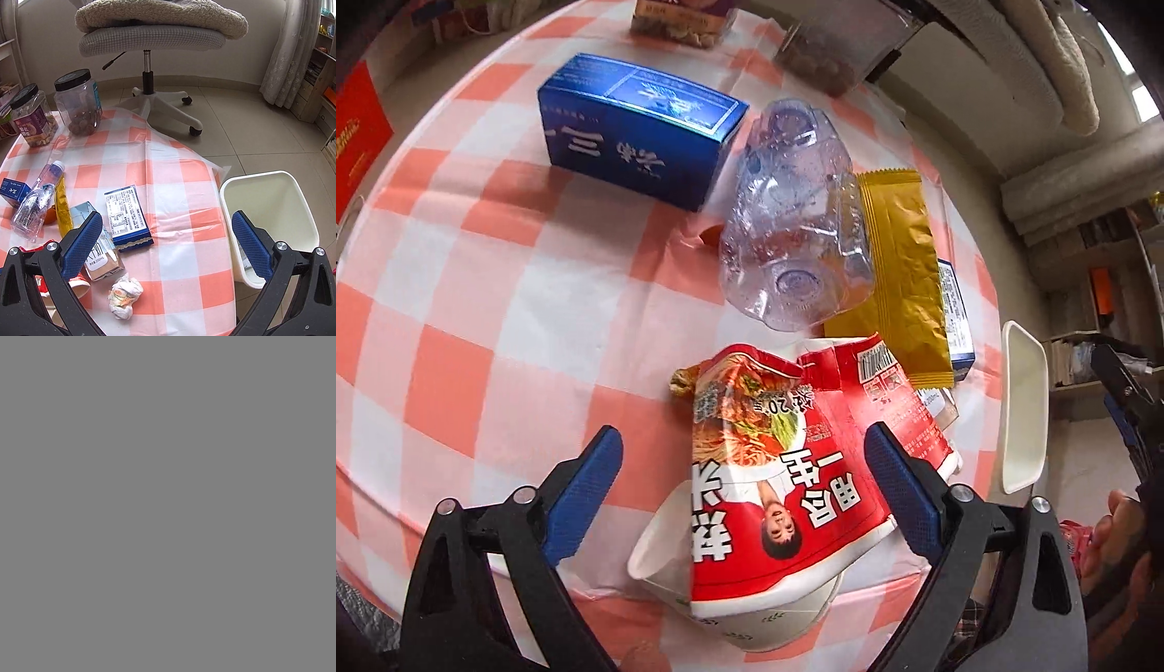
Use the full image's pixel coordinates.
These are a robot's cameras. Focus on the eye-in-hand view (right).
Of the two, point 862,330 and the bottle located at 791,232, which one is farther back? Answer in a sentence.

I think point 862,330.

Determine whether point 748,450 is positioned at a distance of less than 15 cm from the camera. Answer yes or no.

Yes

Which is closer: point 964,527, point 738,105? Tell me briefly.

Point 964,527.

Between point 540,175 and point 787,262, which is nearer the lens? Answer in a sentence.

Point 787,262 is closest.

